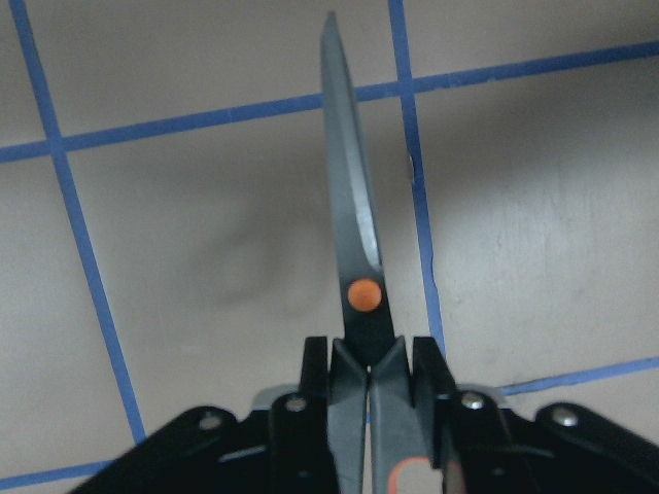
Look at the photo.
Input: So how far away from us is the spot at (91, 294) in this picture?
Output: About 32.8 cm.
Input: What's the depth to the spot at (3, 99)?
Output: About 30.1 cm.
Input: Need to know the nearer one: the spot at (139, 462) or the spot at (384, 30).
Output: The spot at (139, 462).
